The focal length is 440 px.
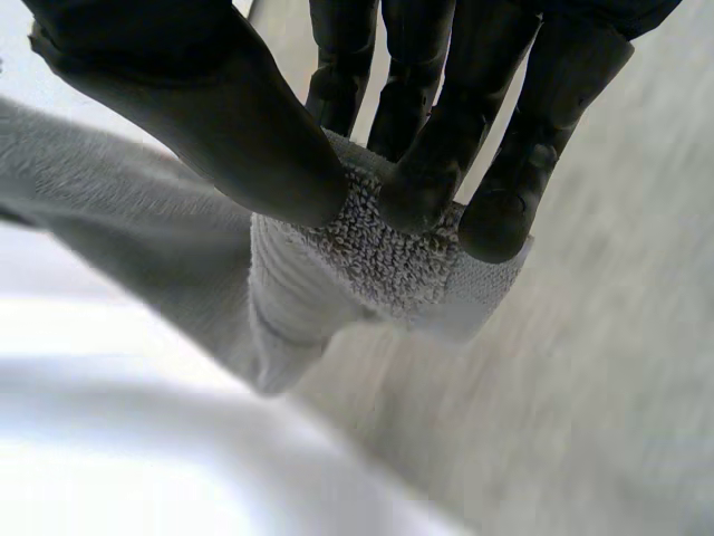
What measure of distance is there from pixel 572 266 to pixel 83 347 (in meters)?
0.695

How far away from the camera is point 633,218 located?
0.490 metres

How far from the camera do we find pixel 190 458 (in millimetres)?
509

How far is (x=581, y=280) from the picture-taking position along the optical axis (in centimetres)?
51.4

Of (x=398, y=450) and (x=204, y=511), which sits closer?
(x=204, y=511)

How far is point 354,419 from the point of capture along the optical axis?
0.671m

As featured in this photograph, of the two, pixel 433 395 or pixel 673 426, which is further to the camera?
pixel 433 395

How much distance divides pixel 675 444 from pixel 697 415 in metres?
0.037

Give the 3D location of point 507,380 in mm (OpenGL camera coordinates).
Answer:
(193, -145, -550)

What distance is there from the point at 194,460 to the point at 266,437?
0.118 m

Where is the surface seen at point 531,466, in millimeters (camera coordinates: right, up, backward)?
(214, -242, -523)

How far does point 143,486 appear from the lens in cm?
44.4

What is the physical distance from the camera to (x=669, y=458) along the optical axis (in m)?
0.450

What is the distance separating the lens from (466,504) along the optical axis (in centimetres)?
56.1

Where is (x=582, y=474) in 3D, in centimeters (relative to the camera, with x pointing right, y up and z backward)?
(26.0, -23.7, -49.2)

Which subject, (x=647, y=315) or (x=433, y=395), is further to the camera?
(x=433, y=395)

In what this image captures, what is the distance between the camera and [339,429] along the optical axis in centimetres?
68.4

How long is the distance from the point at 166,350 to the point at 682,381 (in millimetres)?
728

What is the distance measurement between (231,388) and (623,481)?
21.34 inches

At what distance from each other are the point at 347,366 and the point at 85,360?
382 millimetres

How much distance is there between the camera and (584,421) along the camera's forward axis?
49.7 centimetres
